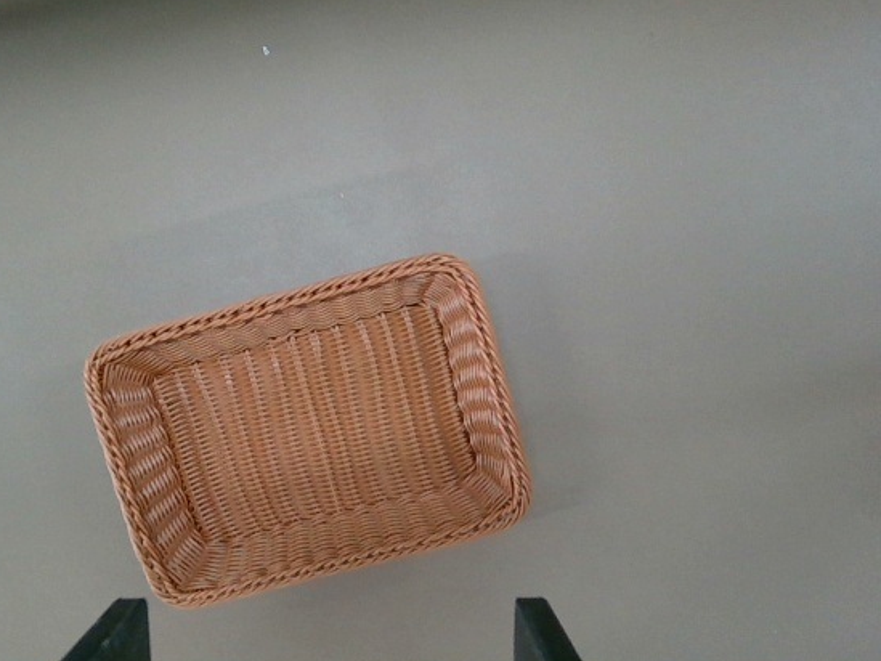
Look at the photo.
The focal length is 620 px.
With 12 inches more along my pointing direction, would I still be short of the brown basket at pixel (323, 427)?
yep
left or right for the brown basket
left
